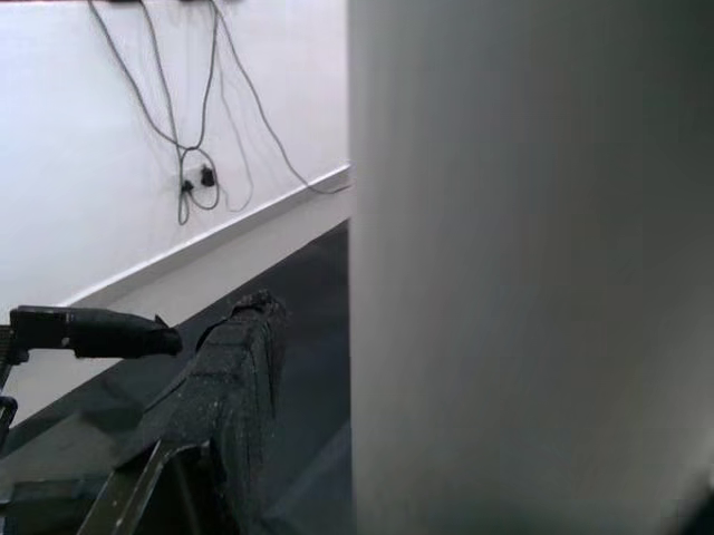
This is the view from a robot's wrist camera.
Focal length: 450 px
Work out how far the spot at pixel (609, 110) is from the camera's viewpoint. Measure in centimetres. -> 5.4 cm
Looking at this photo, what's the depth of the leg at (526, 268)? Measure in centimetres. -> 4.2 cm
Is the spot at pixel (140, 470) at a shallower depth than the spot at pixel (84, 438)? -> Yep
in the picture how much farther away the spot at pixel (59, 309) is than the spot at pixel (424, 136)
Measure in centimetres. -> 17.8 cm
The spot at pixel (671, 198) is how far from the camera? Measure in centimetres. -> 5.6 cm
